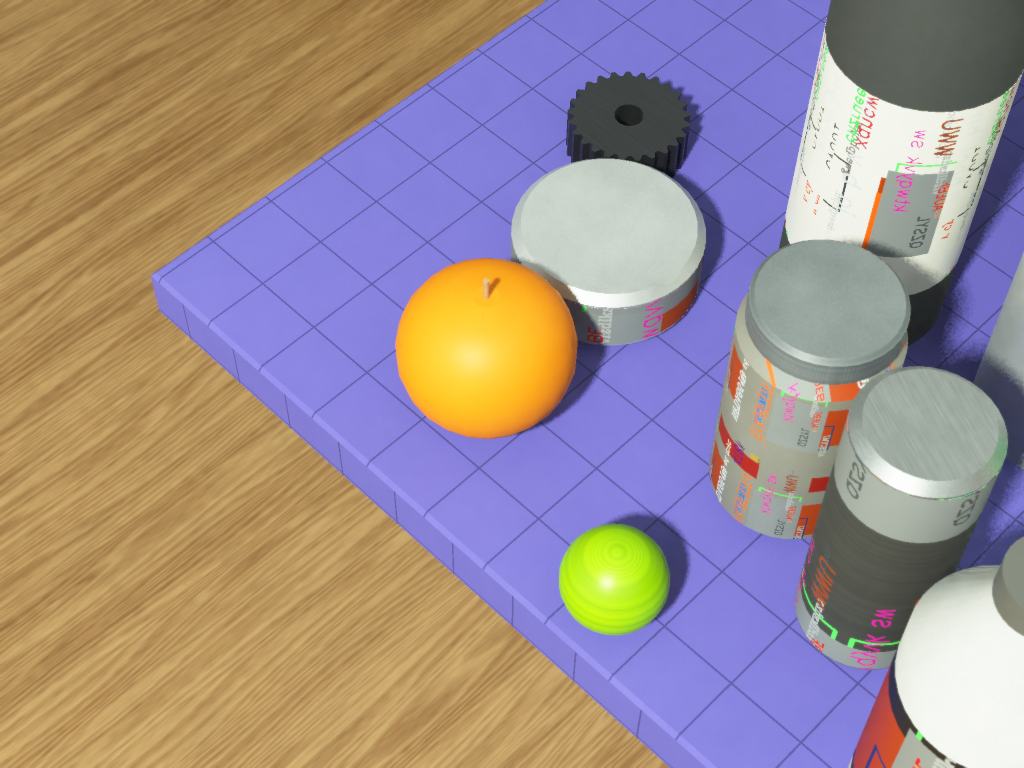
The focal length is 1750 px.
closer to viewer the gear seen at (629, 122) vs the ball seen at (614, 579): the ball
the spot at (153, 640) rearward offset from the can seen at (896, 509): 45.3in
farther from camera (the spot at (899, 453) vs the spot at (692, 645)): the spot at (692, 645)
